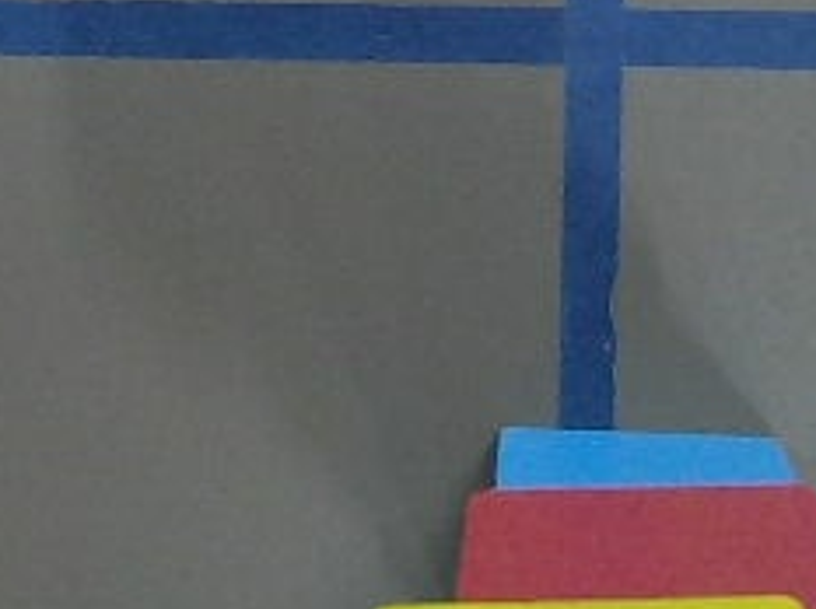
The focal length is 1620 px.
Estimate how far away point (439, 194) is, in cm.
28.3
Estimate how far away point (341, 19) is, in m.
0.280
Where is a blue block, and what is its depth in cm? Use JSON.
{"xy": [541, 460], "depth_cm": 27.4}
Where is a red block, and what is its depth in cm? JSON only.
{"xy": [663, 540], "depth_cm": 22.3}
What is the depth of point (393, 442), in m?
0.288
